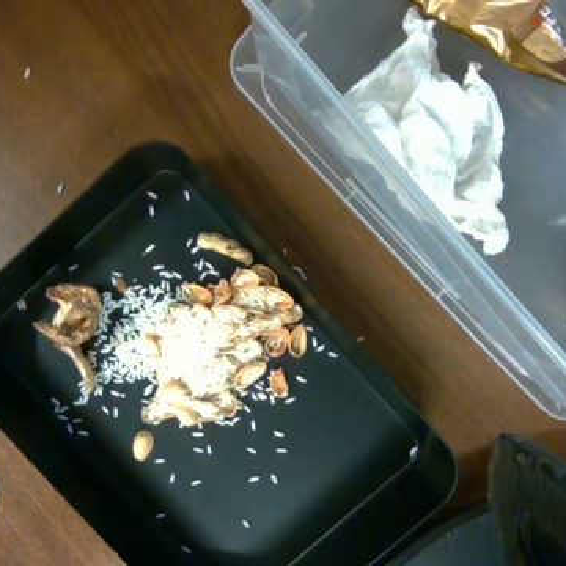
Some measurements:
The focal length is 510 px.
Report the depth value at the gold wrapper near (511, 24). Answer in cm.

Approximately 29.1 cm.

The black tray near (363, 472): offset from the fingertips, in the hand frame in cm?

7.8 cm to the right, 18.4 cm down and 17.4 cm forward to reach the black tray near (363, 472).

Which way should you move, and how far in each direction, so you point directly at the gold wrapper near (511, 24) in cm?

Move 15.4 cm to the right and 7.9 cm up to align with the gold wrapper near (511, 24).

